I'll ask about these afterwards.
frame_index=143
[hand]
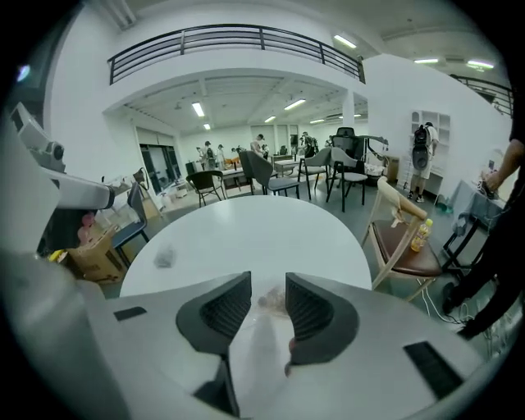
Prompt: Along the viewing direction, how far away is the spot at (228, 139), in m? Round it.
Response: 5.6

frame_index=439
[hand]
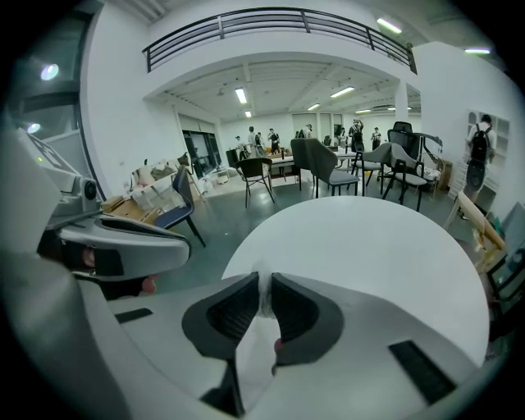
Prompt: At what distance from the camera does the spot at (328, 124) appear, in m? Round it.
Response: 5.5

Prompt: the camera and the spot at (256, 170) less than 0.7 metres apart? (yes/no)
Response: no

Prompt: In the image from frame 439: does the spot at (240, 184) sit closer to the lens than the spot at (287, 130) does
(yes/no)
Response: yes

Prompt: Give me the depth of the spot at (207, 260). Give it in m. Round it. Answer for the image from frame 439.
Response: 1.1

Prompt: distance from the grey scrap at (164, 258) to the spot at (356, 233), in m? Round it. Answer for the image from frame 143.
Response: 1.6

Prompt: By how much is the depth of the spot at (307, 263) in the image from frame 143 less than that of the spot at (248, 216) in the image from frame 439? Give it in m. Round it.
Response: 1.5

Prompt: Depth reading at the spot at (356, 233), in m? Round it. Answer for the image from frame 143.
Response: 1.2

